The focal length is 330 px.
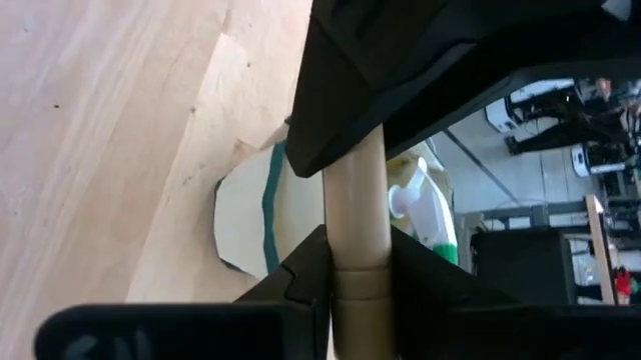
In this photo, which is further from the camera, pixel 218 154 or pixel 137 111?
pixel 218 154

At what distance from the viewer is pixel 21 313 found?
189 mm

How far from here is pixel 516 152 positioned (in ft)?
12.072

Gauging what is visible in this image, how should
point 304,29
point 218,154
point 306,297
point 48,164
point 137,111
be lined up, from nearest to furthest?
point 306,297 < point 48,164 < point 137,111 < point 218,154 < point 304,29

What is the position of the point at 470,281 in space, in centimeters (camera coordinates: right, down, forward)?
(3.0, 2.0, 6.4)

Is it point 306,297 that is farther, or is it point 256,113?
point 256,113

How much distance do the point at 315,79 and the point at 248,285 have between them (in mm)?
260

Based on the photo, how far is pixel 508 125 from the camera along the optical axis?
336.6cm

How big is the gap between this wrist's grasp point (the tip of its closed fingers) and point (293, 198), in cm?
9.5

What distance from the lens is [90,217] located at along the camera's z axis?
0.220 m

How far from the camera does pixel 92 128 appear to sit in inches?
9.07

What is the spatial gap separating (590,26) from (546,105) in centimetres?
374.1

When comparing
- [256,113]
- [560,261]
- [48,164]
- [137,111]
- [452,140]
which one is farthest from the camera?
[452,140]

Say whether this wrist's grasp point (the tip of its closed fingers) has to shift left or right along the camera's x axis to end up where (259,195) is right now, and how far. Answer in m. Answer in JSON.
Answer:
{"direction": "left", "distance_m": 0.050}

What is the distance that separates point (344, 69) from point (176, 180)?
237 mm

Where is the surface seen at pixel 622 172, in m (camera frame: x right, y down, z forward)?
(3.813, -0.111, 4.046)

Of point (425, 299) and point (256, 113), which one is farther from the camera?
point (256, 113)

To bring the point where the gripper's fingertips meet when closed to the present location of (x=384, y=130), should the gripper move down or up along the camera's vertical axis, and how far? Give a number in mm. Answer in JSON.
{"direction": "up", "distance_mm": 33}

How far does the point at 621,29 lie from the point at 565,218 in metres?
2.818

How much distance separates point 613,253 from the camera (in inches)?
81.53

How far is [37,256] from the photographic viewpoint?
19.9 centimetres

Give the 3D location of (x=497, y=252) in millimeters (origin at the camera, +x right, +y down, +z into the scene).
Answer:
(1169, 477, 2138)

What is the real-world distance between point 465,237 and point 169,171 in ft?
7.680

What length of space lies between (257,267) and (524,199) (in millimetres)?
4295

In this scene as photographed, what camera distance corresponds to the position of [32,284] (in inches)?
7.67

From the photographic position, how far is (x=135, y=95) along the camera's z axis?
0.254 m

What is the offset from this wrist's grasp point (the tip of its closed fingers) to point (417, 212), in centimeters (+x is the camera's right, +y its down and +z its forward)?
(5.9, 0.4, 12.7)
